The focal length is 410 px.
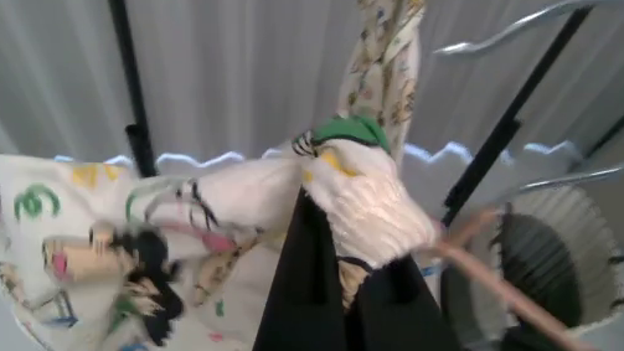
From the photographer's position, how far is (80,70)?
3.838ft

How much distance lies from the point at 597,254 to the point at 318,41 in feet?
3.241

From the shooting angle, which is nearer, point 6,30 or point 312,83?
point 6,30

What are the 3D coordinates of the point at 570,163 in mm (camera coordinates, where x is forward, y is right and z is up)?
(1942, 1233, 58)

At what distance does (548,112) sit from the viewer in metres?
1.787

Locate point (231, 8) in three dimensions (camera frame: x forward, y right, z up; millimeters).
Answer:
(1135, -227, 471)

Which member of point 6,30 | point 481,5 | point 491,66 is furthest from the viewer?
point 491,66

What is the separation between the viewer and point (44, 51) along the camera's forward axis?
1094 millimetres

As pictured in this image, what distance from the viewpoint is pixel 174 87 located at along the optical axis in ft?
4.245

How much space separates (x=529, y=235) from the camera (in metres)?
1.291

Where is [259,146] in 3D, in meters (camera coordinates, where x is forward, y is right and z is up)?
(1.578, -0.203, 0.111)

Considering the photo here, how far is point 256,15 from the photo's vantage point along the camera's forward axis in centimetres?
116.1

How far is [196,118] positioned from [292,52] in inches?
16.25

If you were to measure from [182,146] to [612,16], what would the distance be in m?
1.607

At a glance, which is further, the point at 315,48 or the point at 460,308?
the point at 315,48

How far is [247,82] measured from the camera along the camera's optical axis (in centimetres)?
133.3

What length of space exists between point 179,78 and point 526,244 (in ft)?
4.068

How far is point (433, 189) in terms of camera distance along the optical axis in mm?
1687

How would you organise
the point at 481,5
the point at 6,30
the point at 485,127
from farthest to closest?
the point at 485,127, the point at 481,5, the point at 6,30

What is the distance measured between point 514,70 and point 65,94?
1.553 meters

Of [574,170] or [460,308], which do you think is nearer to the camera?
[460,308]

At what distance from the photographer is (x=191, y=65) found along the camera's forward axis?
124.4 cm

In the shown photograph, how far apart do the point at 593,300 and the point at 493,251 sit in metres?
0.316
